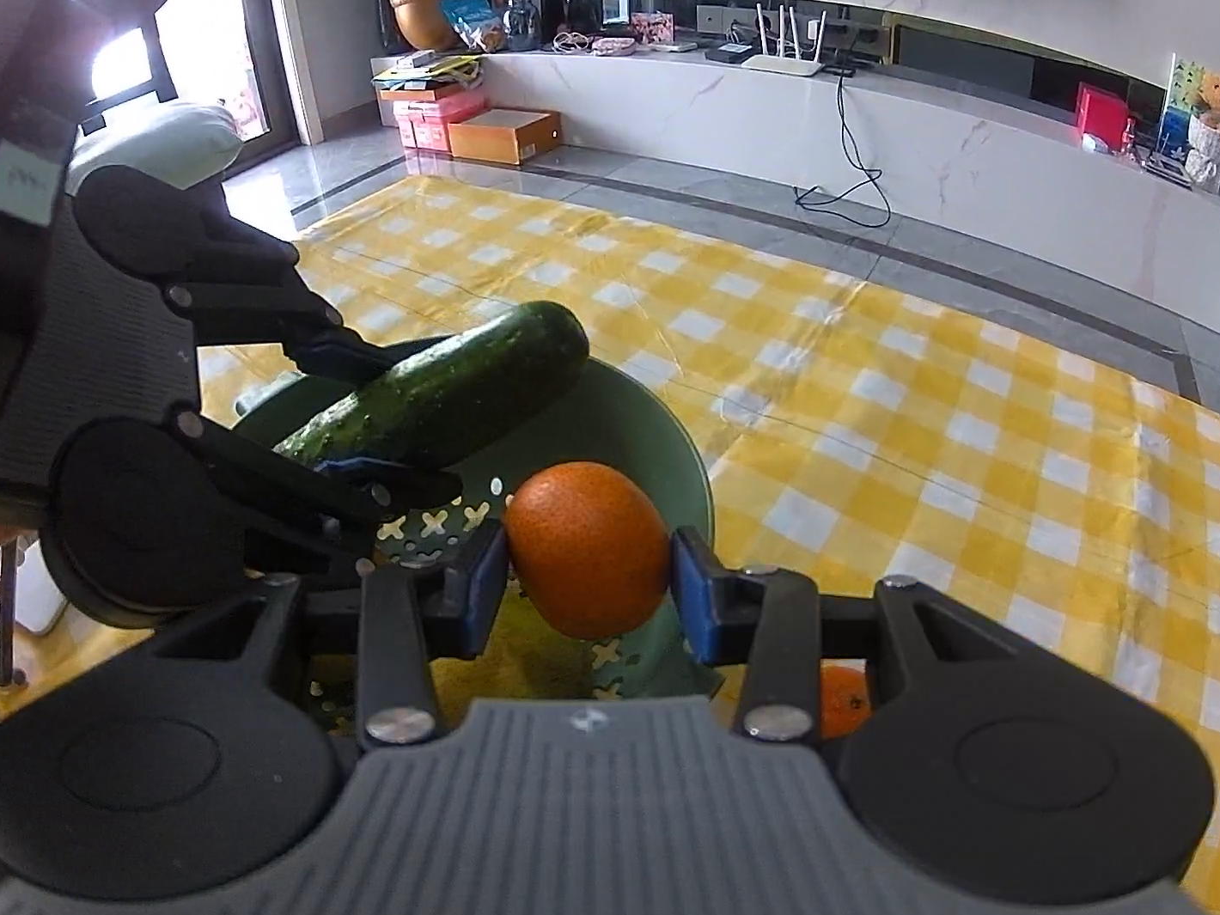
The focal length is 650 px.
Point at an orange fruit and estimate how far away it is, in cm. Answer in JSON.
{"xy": [588, 538], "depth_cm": 13.0}
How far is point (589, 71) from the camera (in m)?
1.77
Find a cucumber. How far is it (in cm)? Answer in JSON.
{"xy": [478, 383], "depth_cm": 18.5}
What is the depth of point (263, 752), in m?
0.05
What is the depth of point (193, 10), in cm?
190.7
